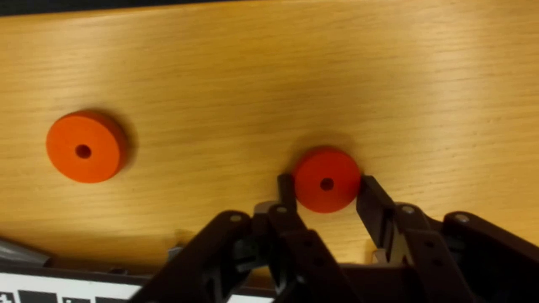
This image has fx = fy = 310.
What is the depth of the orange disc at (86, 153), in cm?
15.9
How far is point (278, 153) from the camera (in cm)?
16.8
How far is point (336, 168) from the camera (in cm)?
16.2
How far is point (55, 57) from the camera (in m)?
0.15
